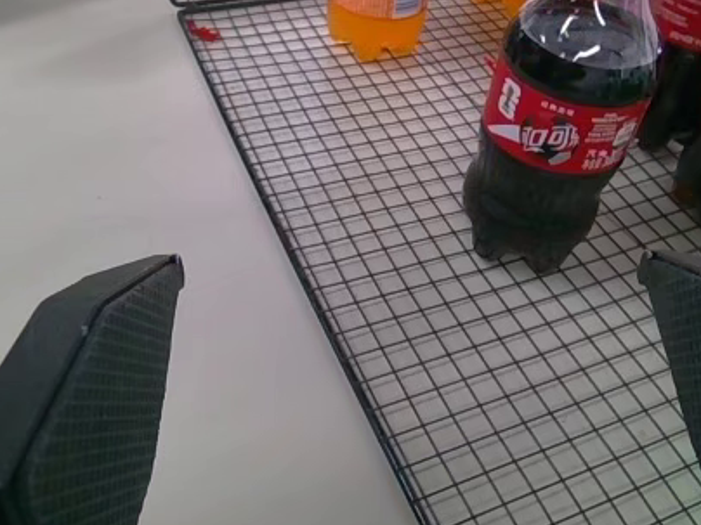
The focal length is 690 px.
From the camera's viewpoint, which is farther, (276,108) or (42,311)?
(276,108)

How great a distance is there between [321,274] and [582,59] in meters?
0.14

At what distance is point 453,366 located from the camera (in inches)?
11.02

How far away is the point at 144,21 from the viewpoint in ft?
1.43

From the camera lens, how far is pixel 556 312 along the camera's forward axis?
303 millimetres

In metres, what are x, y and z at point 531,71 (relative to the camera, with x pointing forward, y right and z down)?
(0.255, 0.068, -0.072)

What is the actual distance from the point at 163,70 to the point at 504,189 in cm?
22.2

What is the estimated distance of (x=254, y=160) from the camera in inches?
13.93

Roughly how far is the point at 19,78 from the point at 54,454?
37.8 cm

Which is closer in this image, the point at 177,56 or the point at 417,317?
the point at 417,317

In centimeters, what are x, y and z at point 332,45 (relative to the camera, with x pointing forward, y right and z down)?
(43.8, -1.1, -14.1)

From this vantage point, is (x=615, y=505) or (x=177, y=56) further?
(x=177, y=56)

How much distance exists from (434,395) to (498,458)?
33 millimetres

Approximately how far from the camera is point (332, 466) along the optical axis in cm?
24.5

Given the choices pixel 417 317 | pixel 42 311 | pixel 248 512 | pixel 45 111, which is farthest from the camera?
pixel 45 111

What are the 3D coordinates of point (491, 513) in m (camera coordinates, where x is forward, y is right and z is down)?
(0.240, 0.049, 0.087)

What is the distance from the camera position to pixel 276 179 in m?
0.35

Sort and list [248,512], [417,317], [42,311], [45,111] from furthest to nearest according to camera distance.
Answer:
1. [45,111]
2. [417,317]
3. [248,512]
4. [42,311]

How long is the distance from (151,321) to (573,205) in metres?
0.24

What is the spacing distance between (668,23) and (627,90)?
104 millimetres

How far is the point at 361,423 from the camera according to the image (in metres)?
0.26

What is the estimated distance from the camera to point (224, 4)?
1.492ft

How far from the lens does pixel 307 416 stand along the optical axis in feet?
0.84
